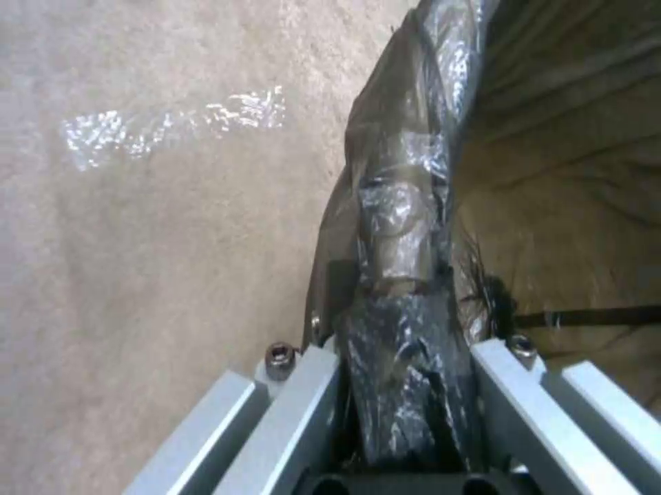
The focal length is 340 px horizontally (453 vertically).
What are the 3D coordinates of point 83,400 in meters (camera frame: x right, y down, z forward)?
(-0.243, 0.110, 0.330)

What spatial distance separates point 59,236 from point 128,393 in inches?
5.63

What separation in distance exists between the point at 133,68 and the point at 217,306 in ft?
0.809

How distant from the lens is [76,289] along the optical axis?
0.345 metres

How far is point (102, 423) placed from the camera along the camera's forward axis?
0.332m

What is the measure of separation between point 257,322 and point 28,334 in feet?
0.732

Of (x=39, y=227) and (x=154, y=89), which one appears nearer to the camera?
(x=39, y=227)

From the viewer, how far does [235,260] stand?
0.422 metres

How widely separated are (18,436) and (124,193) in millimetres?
199

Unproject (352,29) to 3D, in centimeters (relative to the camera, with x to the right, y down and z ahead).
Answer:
(4.0, -29.5, 58.8)

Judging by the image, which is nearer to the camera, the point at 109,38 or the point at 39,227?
the point at 39,227

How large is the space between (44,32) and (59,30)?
0.014 metres

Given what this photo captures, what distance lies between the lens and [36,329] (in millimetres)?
324

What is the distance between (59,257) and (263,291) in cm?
21.5

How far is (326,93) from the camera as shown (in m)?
0.536

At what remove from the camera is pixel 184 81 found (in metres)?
0.439

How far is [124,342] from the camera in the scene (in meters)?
0.354

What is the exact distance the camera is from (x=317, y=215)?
0.480m

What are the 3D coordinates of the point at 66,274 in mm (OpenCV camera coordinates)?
(-271, 17, 344)

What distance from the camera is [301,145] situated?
49.7 cm

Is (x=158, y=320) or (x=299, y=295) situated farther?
(x=299, y=295)
